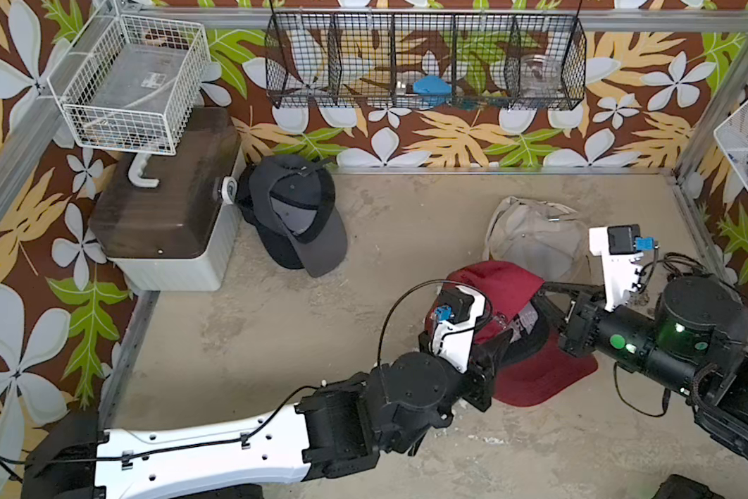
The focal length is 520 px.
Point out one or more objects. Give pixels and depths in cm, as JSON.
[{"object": "white box with brown lid", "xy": [161, 220], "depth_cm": 93.5}]
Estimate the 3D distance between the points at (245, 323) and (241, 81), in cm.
49.6
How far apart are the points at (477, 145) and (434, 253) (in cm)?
30.3
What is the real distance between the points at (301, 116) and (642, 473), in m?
0.943
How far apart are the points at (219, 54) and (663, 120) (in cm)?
96.8
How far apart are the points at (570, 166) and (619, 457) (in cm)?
68.5
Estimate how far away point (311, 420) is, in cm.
51.6
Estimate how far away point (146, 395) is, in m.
0.903
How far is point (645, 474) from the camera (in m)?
0.822
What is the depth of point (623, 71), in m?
1.062
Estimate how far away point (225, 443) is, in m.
0.471
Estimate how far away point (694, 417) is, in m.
0.469
